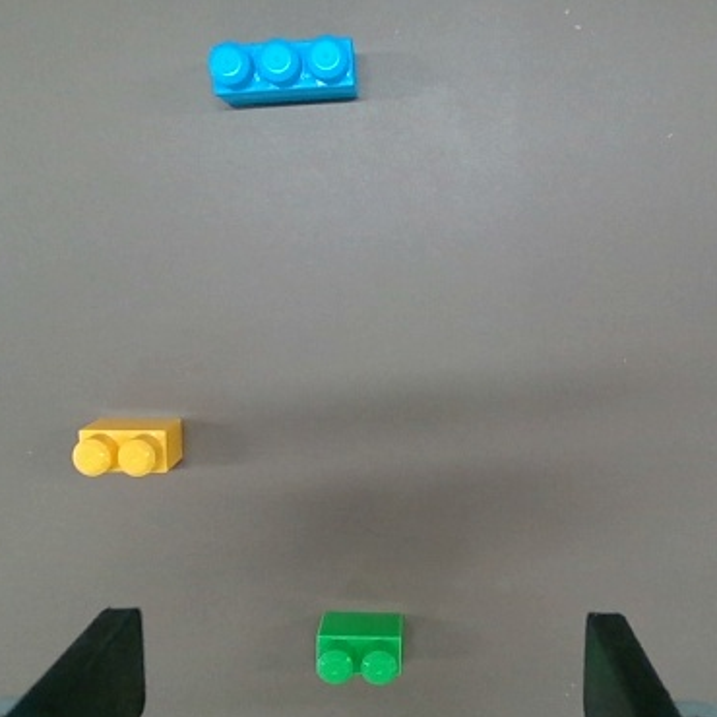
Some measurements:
For alignment with the blue three-stud brick at pixel [278, 70], the direction of travel is left.
For the arm to point straight at the blue three-stud brick at pixel [278, 70], its up/down shift in the gripper's own frame is 21.2 cm up.
The gripper is lined up with the green brick at pixel [359, 642] once it moves 3.1 cm to the left and 19.1 cm down.
Distance from the claw tips to the yellow block is estimated at 41.6 cm.
Measured along the approach axis, the fingertips are short of the green brick at pixel [359, 642] by 37.4 cm.
